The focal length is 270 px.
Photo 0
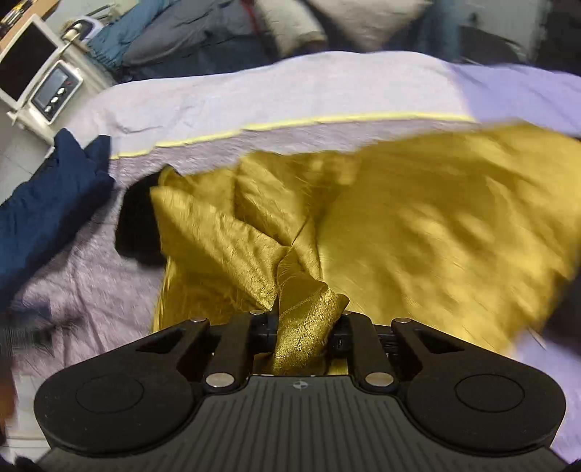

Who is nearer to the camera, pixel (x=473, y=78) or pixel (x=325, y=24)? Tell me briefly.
Should be pixel (x=473, y=78).
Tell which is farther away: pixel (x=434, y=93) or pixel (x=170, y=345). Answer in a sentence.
Pixel (x=434, y=93) is the farther one.
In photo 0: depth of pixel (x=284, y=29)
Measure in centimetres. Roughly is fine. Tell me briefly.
Depth: 53 cm.
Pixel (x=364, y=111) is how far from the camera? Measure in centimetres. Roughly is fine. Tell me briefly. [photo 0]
33 cm or so.
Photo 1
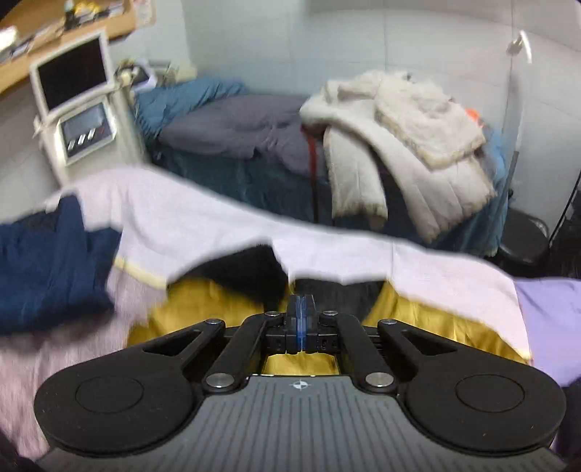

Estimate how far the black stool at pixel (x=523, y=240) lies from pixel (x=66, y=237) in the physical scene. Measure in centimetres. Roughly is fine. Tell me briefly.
Estimated: 123 cm.
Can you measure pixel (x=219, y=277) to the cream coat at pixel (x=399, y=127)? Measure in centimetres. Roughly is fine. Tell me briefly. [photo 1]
Close to 54 cm.
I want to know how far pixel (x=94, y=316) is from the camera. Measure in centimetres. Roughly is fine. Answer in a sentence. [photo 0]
It's about 36 cm away.
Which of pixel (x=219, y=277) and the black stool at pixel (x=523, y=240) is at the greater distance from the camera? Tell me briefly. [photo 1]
Probably the black stool at pixel (x=523, y=240).
